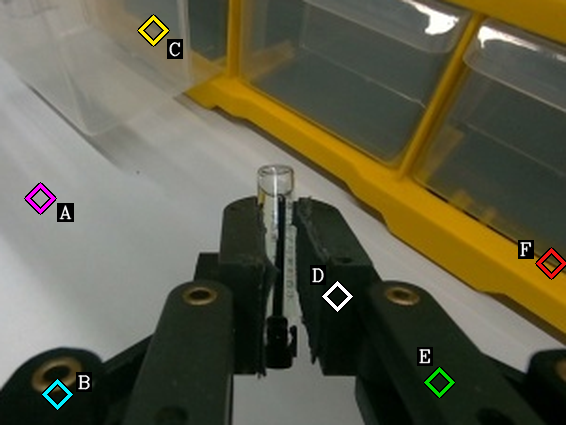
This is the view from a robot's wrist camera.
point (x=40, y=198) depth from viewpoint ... 8 in.
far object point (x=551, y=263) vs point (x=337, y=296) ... Point (x=551, y=263).
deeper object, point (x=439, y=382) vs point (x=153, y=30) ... Point (x=153, y=30).
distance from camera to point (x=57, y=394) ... 2 in.
